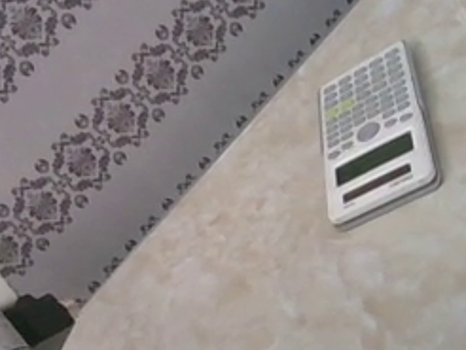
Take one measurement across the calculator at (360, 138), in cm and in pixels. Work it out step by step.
Real size ≈ 8.2 cm
Edges: (323, 148), (428, 122)
Apparent size = √((428 − 323)² + (148 − 122)²) = 108 px
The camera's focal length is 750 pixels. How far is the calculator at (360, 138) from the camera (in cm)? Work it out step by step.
Distance from the camera = focal length × real size ÷ apparent size = 750 × 8.2 ÷ 108 = 56.9 cm
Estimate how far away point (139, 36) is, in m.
0.739
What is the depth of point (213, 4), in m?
0.754
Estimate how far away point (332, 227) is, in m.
0.539
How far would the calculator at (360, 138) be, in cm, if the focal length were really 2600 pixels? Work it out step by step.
Distance from the camera = focal length × real size ÷ apparent size = 2600 × 8.2 ÷ 108 = 197.4 cm
